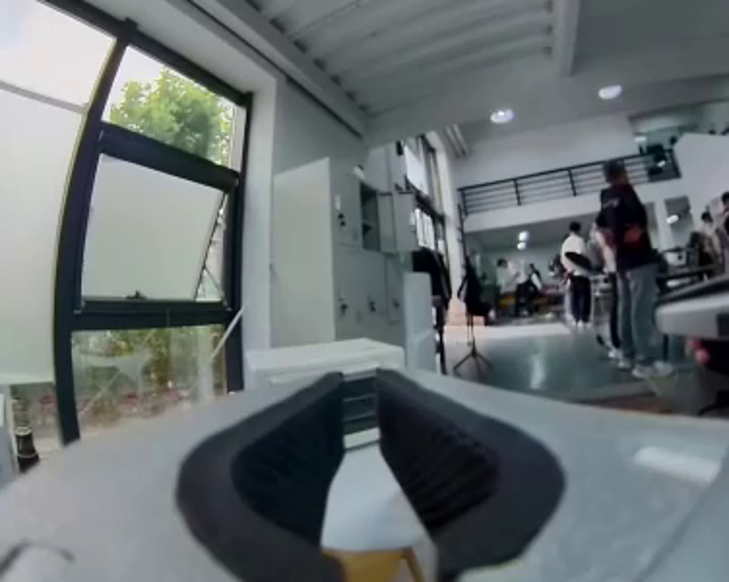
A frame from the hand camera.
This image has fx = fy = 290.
Q: Compare the depth of the spot at pixel column 522, row 361 and the spot at pixel column 169, row 111. Which is farther?
A: spot at pixel column 522, row 361
Q: Which is farther out, the spot at pixel column 115, row 406 or the spot at pixel column 150, row 410?
A: spot at pixel column 150, row 410
Q: Depth estimate for the spot at pixel column 183, row 270, please. [cm] Leave out the unit.
A: 150
Q: Looking at this photo, what's the depth of the spot at pixel column 349, row 264? [cm] Leave out the unit.
A: 146
Q: What's the z-distance of the spot at pixel column 291, row 280 from the camera? [cm] Leave out the unit.
A: 143
